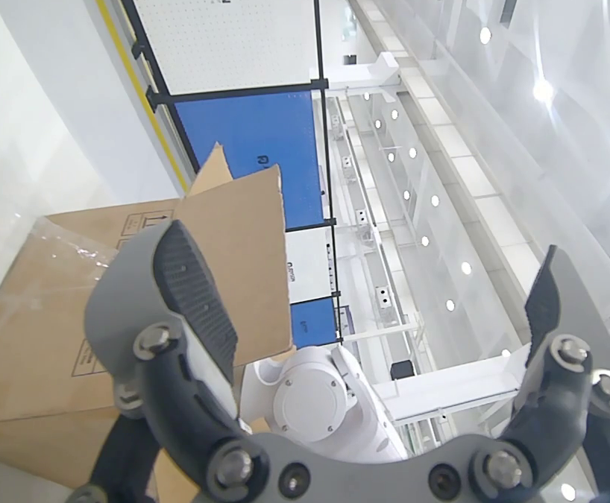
Estimate depth: the box at (71, 323).
Answer:
0.34 m
Depth reading at the spot at pixel (156, 103)?
Answer:
2.52 m
distance camera the spot at pixel (14, 387)
Answer:
0.30 m
Looking at this photo, what's the depth of the spot at pixel (305, 258)?
Answer:
4.12 m
The spot at pixel (176, 171): how much farther than the spot at pixel (233, 273)?
Answer:
2.57 m
what is distance between the spot at pixel (176, 171) and the box at (71, 323)
Answer:
2.76 m
How much farther than the spot at pixel (6, 401) is the spot at pixel (384, 170) from the camera?
Answer:
7.36 m
Work out how far the spot at pixel (233, 273) is from the spot at pixel (305, 258).
Answer:
3.79 m
